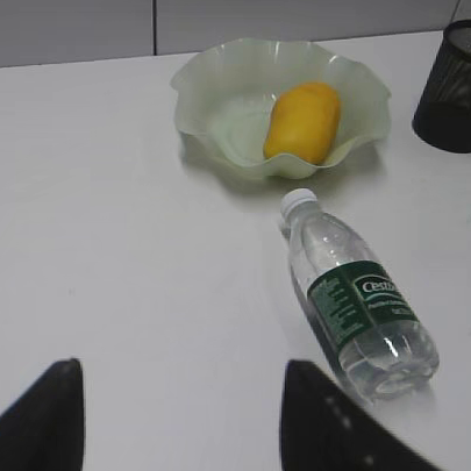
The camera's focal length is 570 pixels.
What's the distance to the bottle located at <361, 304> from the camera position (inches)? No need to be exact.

In camera coordinates, the bottle located at <361, 304> has a depth of 15 inches.

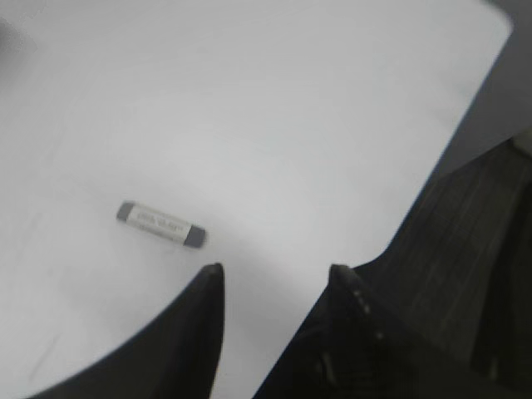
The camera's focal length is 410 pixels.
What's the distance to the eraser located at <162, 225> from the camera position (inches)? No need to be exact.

In camera coordinates, the eraser located at <162, 225> has a depth of 12 inches.

